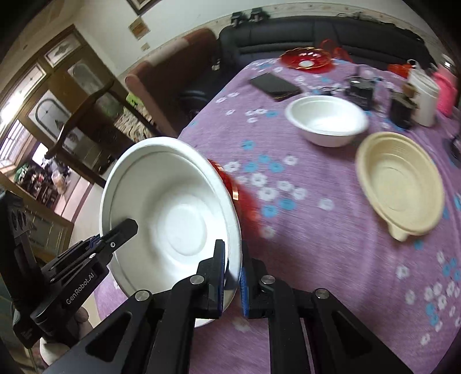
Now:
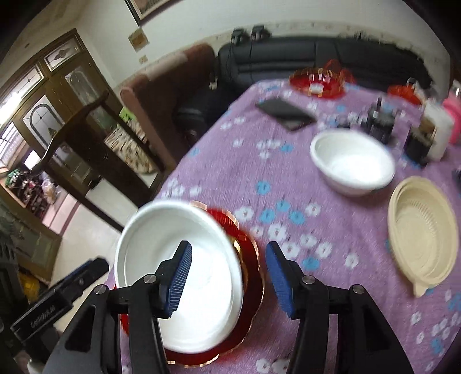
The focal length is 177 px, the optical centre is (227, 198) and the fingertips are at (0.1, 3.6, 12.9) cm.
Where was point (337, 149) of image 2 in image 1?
[314, 109]
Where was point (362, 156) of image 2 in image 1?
[337, 114]
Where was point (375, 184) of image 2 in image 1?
[346, 135]
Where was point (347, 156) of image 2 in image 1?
[322, 114]
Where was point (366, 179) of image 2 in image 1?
[337, 131]
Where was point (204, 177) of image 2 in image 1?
[200, 142]
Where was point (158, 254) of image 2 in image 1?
[152, 205]
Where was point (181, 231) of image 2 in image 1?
[176, 181]
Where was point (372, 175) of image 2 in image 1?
[344, 128]
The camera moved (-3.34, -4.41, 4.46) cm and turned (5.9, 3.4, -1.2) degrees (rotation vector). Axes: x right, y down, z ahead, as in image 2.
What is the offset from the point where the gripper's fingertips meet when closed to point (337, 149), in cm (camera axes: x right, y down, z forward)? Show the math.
Same point in image 1: (314, 109)
Lens distortion: large, but it has little effect on this depth
Corrected for the turn = (314, 109) rotated by (-5.9, -3.4, 1.2) degrees = (299, 134)
Parallax in x = 299 - 337 = -38 px
Pixels from centre = 299 - 227 = 72 px
Depth = (focal length · move right - pixels from centre · move ahead) / parallax = (177 · (-3.34) - 72 · 4.46) / (-38) = (-591.18 - 321.12) / (-38) = -912.3 / (-38) = 24.0 cm
Right of the camera ≈ 18.0 cm
Down from the camera ≈ -8.1 cm
Offset = (right, down, depth) - fingertips = (18.0, -8.1, 24.0) - (0.1, 3.6, 12.9) = (17.9, -11.7, 11.1) cm
Between the fingers? no
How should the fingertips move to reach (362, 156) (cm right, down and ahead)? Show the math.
Same point in image 1: (337, 114)
Lens distortion: too large to triangulate
Depth by eye ≈ 21.6 cm
Right of the camera ≈ 21.4 cm
Down from the camera ≈ -6.7 cm
Offset = (right, down, depth) - fingertips = (21.4, -6.7, 21.6) - (0.1, 3.6, 12.9) = (21.3, -10.3, 8.7) cm
Between the fingers? no
